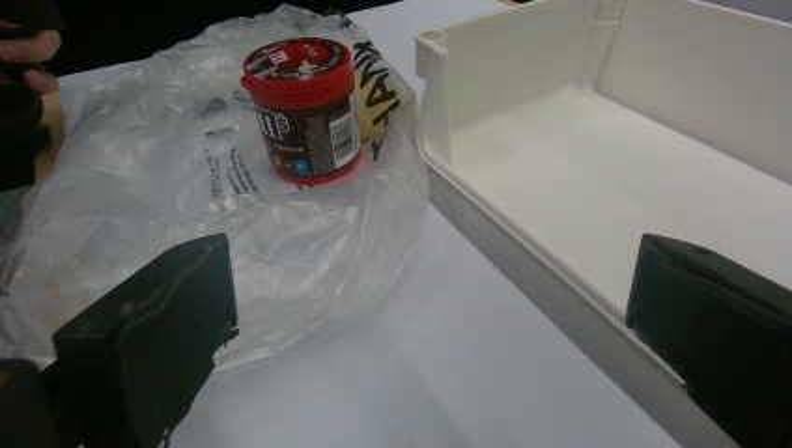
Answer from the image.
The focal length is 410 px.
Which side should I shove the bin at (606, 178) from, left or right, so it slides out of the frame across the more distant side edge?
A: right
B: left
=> A
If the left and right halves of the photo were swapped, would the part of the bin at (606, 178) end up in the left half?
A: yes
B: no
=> A
